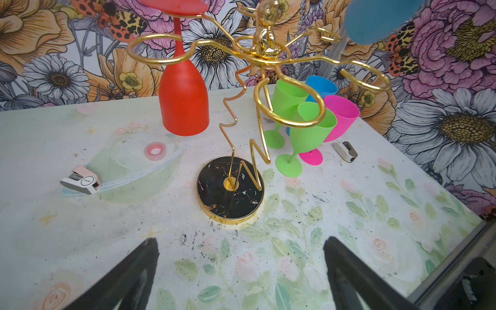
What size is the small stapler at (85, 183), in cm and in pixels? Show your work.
Physical size ≈ 6.1 cm
Edges: (70, 174), (97, 191)
Size in the image = √((97 - 70)² + (191 - 174)²) = 32 px
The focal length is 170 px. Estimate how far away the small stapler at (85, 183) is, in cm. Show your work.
Distance from the camera = focal length · physical size / size in the image = 170 · 6.1 / 32 = 32.4 cm
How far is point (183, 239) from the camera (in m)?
0.328
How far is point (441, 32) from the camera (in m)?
0.520
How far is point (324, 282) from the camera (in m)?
0.319
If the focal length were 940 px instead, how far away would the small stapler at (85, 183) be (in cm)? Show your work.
Distance from the camera = focal length · physical size / size in the image = 940 · 6.1 / 32 = 179.2 cm
